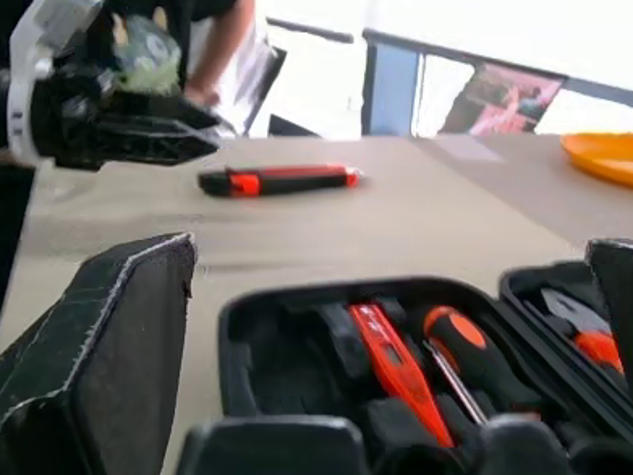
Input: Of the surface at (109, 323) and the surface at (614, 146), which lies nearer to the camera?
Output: The surface at (109, 323)
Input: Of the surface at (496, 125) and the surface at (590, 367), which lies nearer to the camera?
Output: The surface at (590, 367)
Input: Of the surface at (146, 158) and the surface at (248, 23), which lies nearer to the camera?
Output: The surface at (146, 158)
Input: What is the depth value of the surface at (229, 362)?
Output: 269 millimetres
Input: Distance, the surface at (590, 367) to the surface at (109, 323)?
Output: 255 millimetres
